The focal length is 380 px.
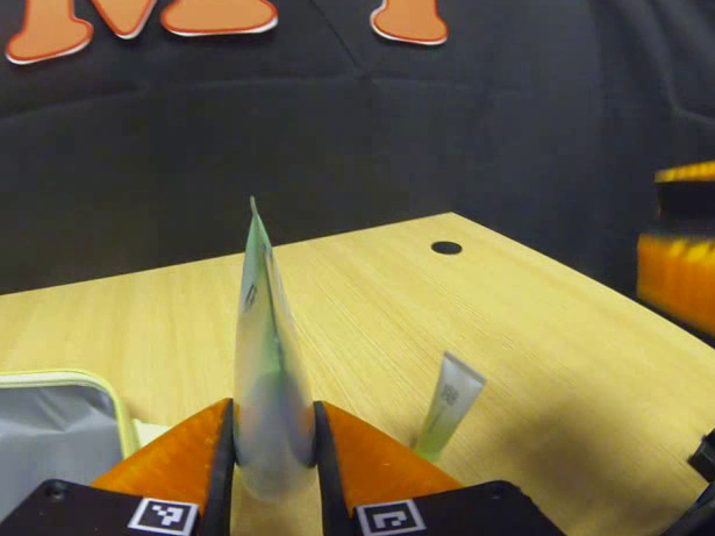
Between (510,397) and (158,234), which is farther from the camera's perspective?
(158,234)

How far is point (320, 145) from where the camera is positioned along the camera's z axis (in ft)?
1.864

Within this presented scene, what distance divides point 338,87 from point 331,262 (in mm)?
323

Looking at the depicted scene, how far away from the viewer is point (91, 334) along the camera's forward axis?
398 millimetres

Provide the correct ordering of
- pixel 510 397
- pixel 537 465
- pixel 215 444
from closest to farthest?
pixel 215 444, pixel 537 465, pixel 510 397

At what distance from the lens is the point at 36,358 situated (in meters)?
0.334

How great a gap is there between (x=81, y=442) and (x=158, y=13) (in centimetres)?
58.1

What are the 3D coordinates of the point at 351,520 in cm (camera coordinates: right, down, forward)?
(0.3, 6.8, 7.0)

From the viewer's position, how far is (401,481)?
8.8 cm

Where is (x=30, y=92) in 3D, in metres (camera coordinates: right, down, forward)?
(-0.420, -0.267, 0.295)

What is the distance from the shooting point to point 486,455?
0.282 meters

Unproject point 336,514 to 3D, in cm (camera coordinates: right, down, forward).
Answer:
(-0.1, 7.0, 7.4)

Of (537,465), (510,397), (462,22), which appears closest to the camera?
(537,465)

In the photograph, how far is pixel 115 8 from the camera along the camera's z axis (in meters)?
0.287

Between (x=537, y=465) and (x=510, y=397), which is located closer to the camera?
(x=537, y=465)

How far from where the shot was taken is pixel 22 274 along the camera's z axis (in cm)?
43.4

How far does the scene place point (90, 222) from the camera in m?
0.452

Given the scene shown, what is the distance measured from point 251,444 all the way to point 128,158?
49.3cm

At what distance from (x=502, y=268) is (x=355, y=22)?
50.8 cm

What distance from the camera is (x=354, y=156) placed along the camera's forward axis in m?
0.608

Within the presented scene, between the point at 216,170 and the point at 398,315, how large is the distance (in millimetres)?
353

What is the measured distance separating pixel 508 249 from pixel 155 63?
0.673 m

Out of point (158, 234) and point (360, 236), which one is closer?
point (158, 234)
